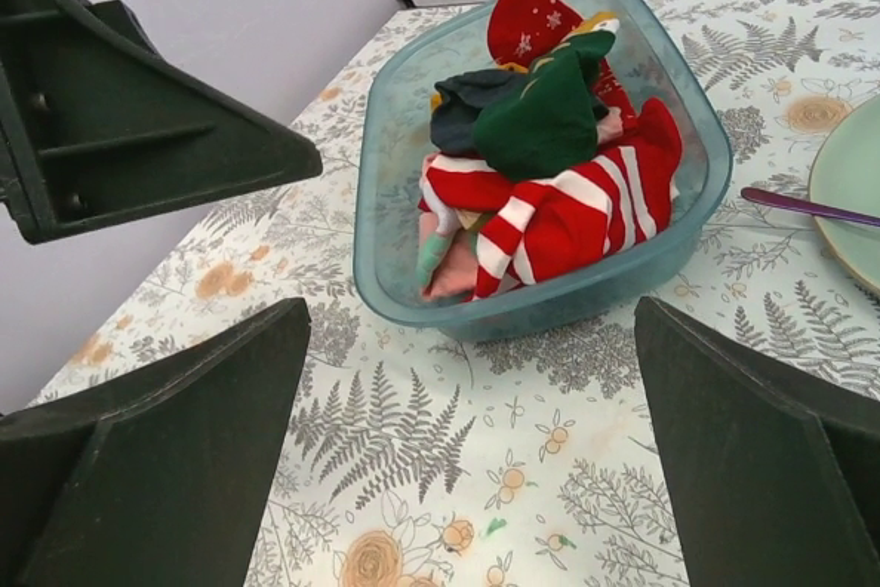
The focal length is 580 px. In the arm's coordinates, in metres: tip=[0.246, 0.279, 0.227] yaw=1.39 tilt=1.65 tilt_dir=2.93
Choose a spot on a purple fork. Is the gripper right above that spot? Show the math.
Purple fork: at (756, 194)
Going straight down, the gripper lands at: (645, 552)
Gap right in the image ≈ 0.113 m
Gap up in the image ≈ 0.183 m
Image right, in the arm's axes = (cos(yaw), sin(yaw)) = (cos(1.39), sin(1.39)) = (0.180, 0.984)
Image up, in the arm's axes = (-sin(yaw), cos(yaw)) = (-0.984, 0.180)
Move = gap right * image right + gap up * image up = 0.113 * (0.180, 0.984) + 0.183 * (-0.984, 0.180) = (-0.160, 0.144) m
New position = tip + move = (0.246, 0.279) + (-0.160, 0.144) = (0.086, 0.423) m
Distance to move = sqrt((-0.160)^2 + 0.144^2) = 0.215 m
Lined up (within 0.02 m)? 0.215 >= 0.02, so no
